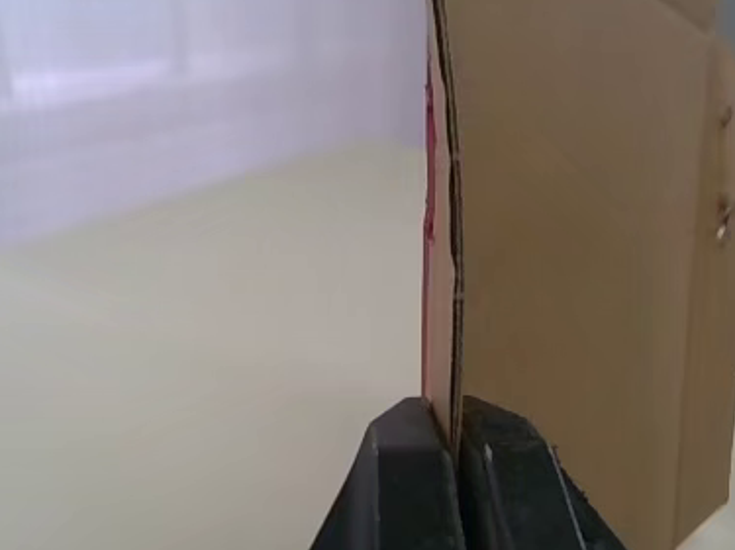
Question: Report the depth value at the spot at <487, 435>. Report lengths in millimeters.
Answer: 77

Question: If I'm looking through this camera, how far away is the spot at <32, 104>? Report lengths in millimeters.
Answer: 799

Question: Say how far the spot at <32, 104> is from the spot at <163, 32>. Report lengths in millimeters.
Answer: 171

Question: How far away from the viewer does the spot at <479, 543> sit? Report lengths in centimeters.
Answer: 6.6

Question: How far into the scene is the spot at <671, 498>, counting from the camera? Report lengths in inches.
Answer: 9.0

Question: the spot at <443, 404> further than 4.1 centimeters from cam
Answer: Yes.

